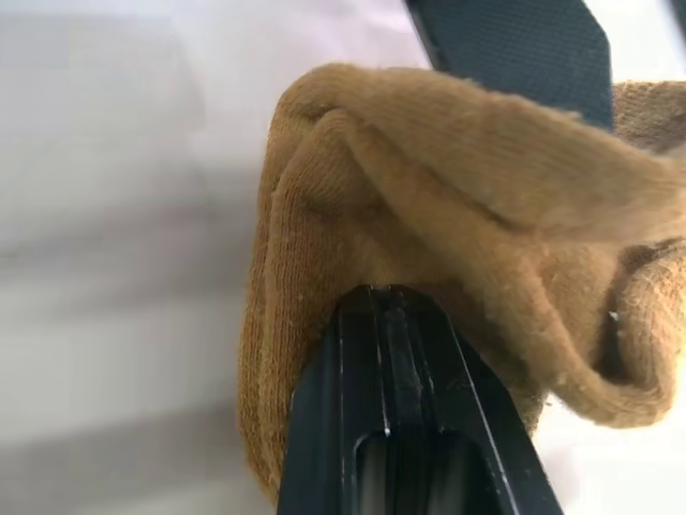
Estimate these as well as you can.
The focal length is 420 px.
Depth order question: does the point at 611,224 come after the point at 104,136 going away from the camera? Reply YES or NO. NO.
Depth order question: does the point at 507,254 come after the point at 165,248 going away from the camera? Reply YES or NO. NO.
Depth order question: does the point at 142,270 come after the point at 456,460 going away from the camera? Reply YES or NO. YES.
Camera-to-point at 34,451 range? 7.6 cm.
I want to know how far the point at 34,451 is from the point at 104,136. 6.5 cm.
